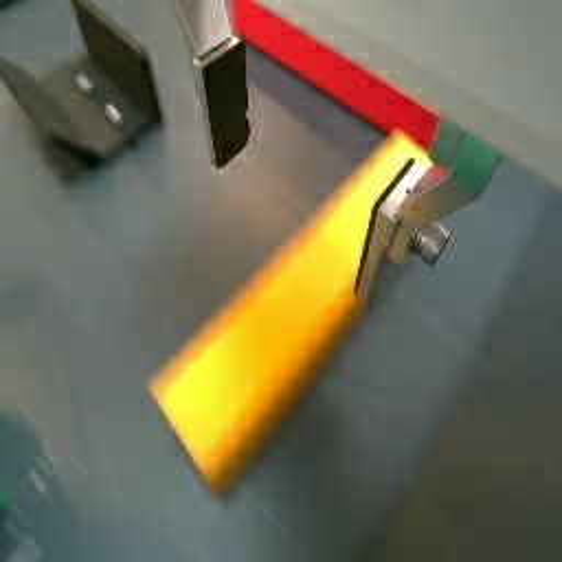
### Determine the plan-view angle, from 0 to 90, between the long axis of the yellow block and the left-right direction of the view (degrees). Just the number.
45

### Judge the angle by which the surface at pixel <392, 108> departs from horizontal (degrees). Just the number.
89

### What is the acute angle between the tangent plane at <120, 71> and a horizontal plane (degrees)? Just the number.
88

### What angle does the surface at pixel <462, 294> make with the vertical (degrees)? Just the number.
90

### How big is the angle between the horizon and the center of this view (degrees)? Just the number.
55

